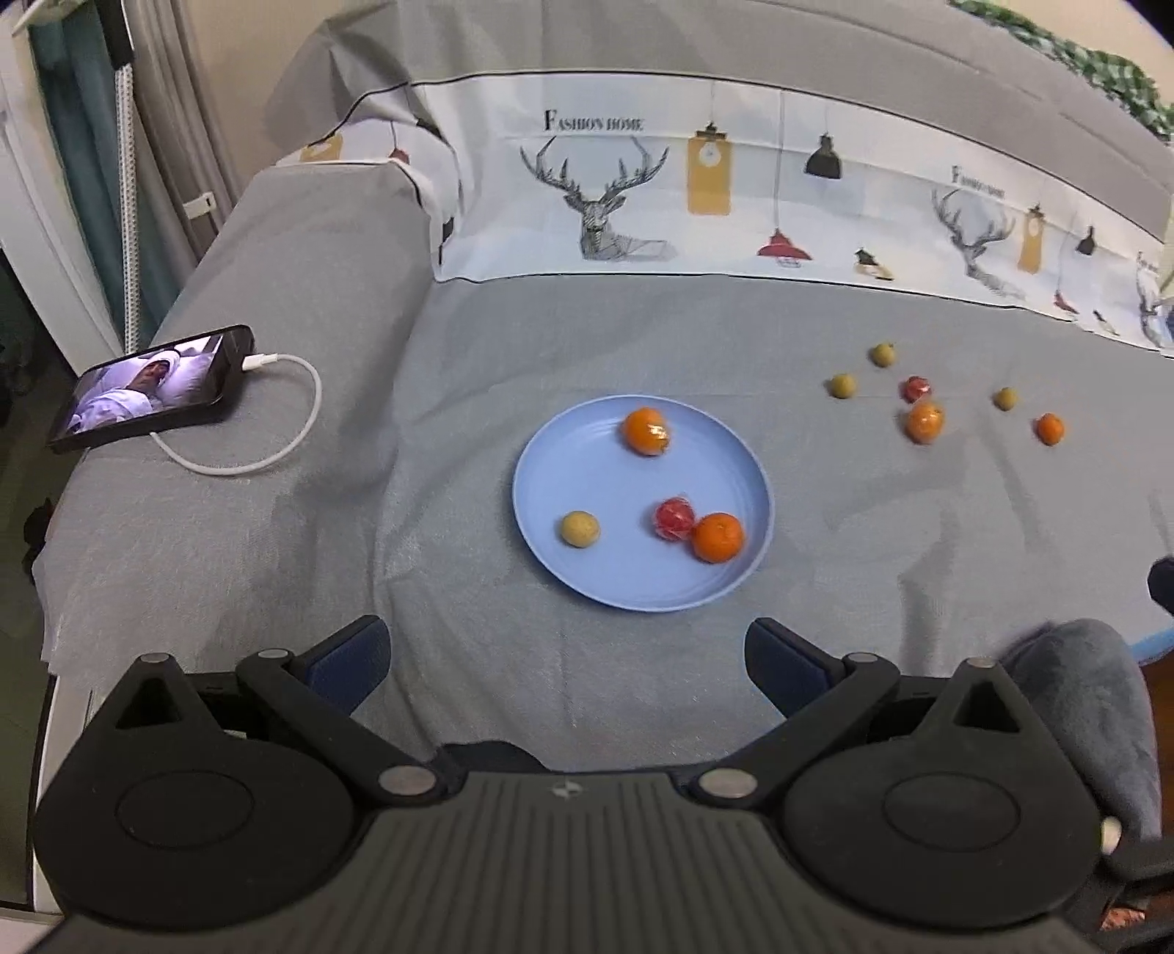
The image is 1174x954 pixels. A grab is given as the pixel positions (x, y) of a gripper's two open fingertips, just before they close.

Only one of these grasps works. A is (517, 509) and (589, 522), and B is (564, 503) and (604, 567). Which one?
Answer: B

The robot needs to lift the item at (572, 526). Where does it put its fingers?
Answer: [[542, 529], [616, 540]]

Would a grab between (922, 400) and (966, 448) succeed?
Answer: No

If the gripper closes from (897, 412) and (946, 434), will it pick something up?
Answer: Yes

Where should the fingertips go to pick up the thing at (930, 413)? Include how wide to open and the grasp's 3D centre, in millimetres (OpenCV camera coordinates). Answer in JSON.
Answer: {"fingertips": [[899, 410], [943, 443]], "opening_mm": 58, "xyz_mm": [355, -64, 470]}

